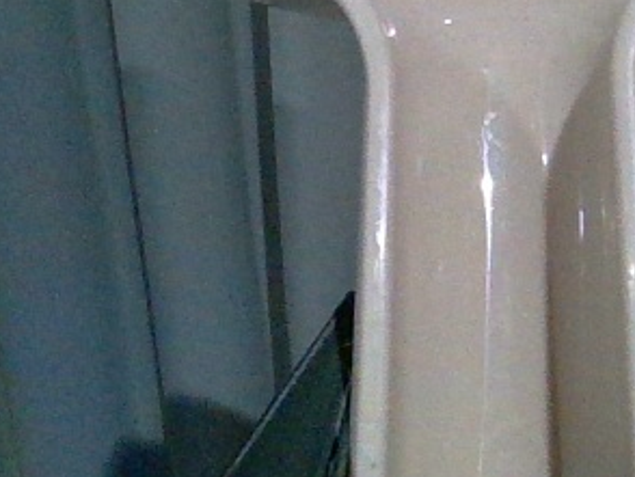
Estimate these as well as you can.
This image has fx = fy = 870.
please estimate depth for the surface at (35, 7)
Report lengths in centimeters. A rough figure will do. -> 73cm
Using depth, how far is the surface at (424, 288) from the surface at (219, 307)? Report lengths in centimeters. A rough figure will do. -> 76cm
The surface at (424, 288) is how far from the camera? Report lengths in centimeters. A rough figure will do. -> 9cm
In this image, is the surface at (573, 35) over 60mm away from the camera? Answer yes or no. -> Yes
